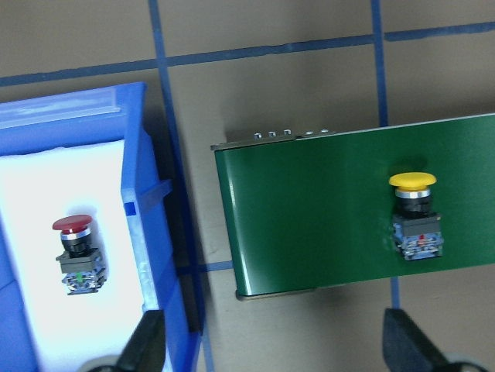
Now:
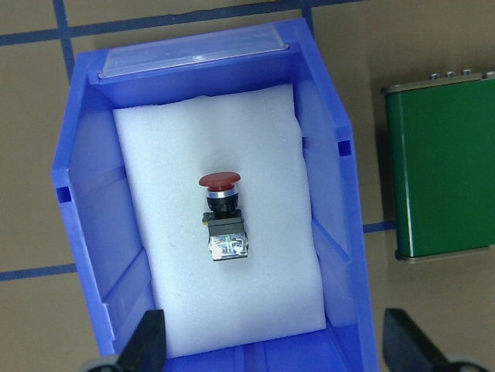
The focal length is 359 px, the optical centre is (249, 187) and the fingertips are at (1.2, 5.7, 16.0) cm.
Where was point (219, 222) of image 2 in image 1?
[69, 261]
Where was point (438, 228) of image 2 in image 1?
[270, 270]
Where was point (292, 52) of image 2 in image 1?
[121, 115]
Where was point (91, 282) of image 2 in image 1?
out of view
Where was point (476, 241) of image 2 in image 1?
[302, 283]
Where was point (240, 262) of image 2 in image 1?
[93, 296]
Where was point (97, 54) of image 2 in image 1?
out of view
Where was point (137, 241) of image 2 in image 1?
[8, 272]
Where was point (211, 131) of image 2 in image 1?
[69, 178]
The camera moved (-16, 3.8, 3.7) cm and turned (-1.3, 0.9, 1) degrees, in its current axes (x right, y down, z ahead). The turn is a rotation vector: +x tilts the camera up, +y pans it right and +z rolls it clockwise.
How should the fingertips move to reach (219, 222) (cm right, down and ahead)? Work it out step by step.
In image 1: (69, 261)
Lens distortion: small
Without the rotation = (69, 261) rotated by (1.3, -0.9, -1) degrees = (64, 256)
Parallax in x = 64 − 219 = -155 px
Pixels from centre = 64 − 249 = -185 px
Depth = (focal length × move right − pixels from centre × move ahead) / parallax = (359 × (-16) − (-185) × 3.7) / (-155) = (-5744 − (-684.5)) / (-155) = -5059.5 / (-155) = 32.6 cm
Right of the camera = (x − centre x) × depth / focal length = (219 − 249) × 32.6 / 359 = -2.7 cm
Down from the camera = (y − centre y) × depth / focal length = (222 − 187) × 32.6 / 359 = 3.2 cm
From the fingertips = (right, down, depth) − fingertips = (-2.7, 3.2, 32.6) − (1.2, 5.7, 16.0) = (-3.9, -2.5, 16.6) cm
Between the fingers? no
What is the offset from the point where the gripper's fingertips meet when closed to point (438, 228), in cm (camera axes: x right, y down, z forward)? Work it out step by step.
In image 1: (270, 270)
Lens distortion: small
Without the rotation = (270, 270) rotated by (1.3, -0.9, -1) degrees = (266, 261)
Parallax in x = 266 − 438 = -172 px
Pixels from centre = 266 − 249 = 17 px
Depth = (focal length × move right − pixels from centre × move ahead) / parallax = (359 × (-16) − 17 × 3.7) / (-172) = (-5744 − 62.9) / (-172) = -5806.9 / (-172) = 33.8 cm
Right of the camera = (x − centre x) × depth / focal length = (438 − 249) × 33.8 / 359 = 17.8 cm
Down from the camera = (y − centre y) × depth / focal length = (228 − 187) × 33.8 / 359 = 3.9 cm
From the fingertips = (right, down, depth) − fingertips = (17.8, 3.9, 33.8) − (1.2, 5.7, 16.0) = (16.6, -1.8, 17.8) cm
Between the fingers? no
